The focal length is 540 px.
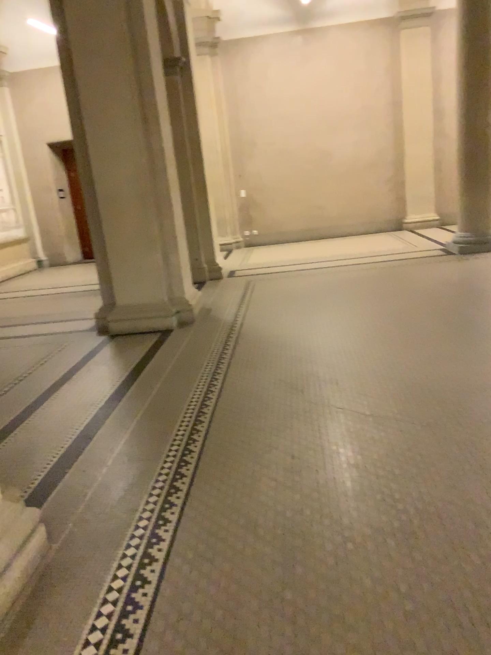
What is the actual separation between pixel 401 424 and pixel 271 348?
1744 mm

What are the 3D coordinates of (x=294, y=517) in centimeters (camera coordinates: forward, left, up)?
(231, -21, -83)

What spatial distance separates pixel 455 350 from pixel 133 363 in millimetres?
2576

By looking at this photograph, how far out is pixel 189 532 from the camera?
7.54 ft

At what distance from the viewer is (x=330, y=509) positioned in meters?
2.33

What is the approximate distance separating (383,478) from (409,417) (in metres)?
0.68

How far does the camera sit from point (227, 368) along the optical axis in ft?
13.9

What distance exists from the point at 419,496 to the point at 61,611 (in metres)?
1.49

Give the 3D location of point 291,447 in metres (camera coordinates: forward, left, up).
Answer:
(2.90, -0.25, -0.68)

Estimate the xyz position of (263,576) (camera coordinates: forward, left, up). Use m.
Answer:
(1.99, -0.07, -0.93)

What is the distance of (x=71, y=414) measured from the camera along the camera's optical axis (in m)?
3.67

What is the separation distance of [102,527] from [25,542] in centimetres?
38

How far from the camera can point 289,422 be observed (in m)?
3.21

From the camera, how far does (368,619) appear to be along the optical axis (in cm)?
174

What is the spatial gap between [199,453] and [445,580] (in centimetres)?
146

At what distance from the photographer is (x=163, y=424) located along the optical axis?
11.1 feet

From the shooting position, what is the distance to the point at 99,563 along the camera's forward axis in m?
2.15

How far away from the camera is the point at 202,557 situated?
2125 millimetres
